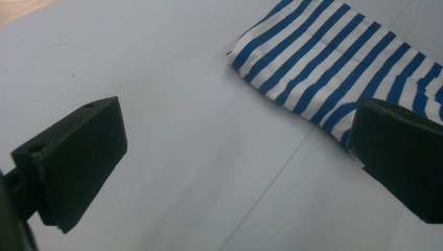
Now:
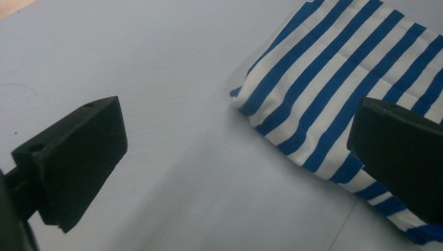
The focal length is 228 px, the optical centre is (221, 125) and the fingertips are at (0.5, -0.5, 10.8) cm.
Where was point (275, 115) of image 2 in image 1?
[257, 65]
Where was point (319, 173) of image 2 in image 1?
[286, 105]
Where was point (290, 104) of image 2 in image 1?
[269, 61]
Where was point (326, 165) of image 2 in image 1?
[290, 98]
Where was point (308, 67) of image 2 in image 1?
[283, 40]
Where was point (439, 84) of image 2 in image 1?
[374, 54]
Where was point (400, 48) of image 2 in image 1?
[347, 30]
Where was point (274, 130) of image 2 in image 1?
[256, 75]
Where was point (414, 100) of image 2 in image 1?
[356, 64]
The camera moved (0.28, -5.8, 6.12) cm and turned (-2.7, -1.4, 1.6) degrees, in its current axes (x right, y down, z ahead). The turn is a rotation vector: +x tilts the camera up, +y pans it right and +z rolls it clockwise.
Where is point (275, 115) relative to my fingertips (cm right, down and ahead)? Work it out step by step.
Same point in image 1: (257, 65)
Lens distortion: small
Without the rotation = (257, 65) rotated by (2.7, 1.4, -1.6) degrees = (261, 52)
Disparity in y = 52 - 115 = -63 px
Pixels from centre = 52 - 125 = -73 px
Depth = (focal length · move down - pixels from centre · move ahead) / disparity = (228 · (-5.8) - (-73) · 6.12) / (-63) = (-1322.4 - (-446.76)) / (-63) = -875.64 / (-63) = 13.9 cm
Right of the camera = (x - centre x) · depth / focal length = (275 - 221) · 13.9 / 228 = 3.3 cm
Down from the camera = (y - centre y) · depth / focal length = (115 - 125) · 13.9 / 228 = -0.6 cm
Offset = (right, down, depth) - fingertips = (3.3, -0.6, 13.9) - (0.5, -0.5, 10.8) = (2.8, -0.1, 3.1) cm
Between the fingers? no
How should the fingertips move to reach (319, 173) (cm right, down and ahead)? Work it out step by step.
Same point in image 1: (286, 105)
Lens distortion: small
Without the rotation = (286, 105) rotated by (2.7, 1.4, -1.6) degrees = (292, 92)
Disparity in y = 92 - 173 = -81 px
Pixels from centre = 92 - 125 = -33 px
Depth = (focal length · move down - pixels from centre · move ahead) / disparity = (228 · (-5.8) - (-33) · 6.12) / (-81) = (-1322.4 - (-201.96)) / (-81) = -1120.44 / (-81) = 13.8 cm
Right of the camera = (x - centre x) · depth / focal length = (319 - 221) · 13.8 / 228 = 5.9 cm
Down from the camera = (y - centre y) · depth / focal length = (173 - 125) · 13.8 / 228 = 2.9 cm
Offset = (right, down, depth) - fingertips = (5.9, 2.9, 13.8) - (0.5, -0.5, 10.8) = (5.4, 3.4, 3.0) cm
Between the fingers? no
